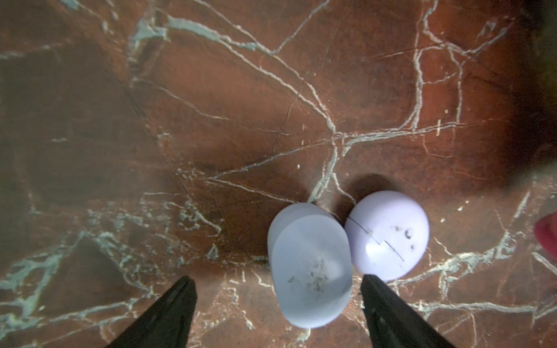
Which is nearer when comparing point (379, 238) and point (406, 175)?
point (379, 238)

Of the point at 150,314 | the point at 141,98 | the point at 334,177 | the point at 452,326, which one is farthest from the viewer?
the point at 452,326

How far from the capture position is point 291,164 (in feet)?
0.356

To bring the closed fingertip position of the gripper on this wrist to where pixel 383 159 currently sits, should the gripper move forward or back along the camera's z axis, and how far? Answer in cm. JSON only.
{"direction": "forward", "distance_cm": 2.3}

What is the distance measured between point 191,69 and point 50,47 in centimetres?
5.4

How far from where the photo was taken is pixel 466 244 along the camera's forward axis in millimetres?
145

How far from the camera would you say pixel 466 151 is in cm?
12.9

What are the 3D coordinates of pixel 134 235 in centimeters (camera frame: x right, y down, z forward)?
(-7.4, 3.0, 10.0)

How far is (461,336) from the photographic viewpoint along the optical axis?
0.538 ft

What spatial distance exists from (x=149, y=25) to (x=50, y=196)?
86mm

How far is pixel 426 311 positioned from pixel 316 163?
0.146 metres

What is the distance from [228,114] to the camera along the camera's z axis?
0.098m

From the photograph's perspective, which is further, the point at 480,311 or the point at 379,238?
the point at 480,311

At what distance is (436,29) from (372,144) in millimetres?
69

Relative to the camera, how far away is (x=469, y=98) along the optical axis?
0.122m

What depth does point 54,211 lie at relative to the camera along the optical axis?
91mm

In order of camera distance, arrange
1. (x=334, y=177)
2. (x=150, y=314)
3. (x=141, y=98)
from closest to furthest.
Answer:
(x=150, y=314) < (x=141, y=98) < (x=334, y=177)

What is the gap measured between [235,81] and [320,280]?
99 millimetres

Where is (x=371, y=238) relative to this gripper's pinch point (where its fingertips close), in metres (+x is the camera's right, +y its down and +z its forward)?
(0.049, -0.018, 0.007)

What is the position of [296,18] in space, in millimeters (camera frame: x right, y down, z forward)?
(9, -71, 95)

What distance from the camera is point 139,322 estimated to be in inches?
2.54

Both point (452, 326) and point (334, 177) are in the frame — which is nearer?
point (334, 177)

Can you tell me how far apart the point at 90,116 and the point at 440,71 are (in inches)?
7.29

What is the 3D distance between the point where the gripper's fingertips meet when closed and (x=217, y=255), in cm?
3.8

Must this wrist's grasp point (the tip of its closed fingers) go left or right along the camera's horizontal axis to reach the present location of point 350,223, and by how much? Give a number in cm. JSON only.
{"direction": "right", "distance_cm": 4.1}

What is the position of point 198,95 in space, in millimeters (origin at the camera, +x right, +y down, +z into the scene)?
(-38, -35, 94)

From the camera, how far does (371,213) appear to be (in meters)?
0.104
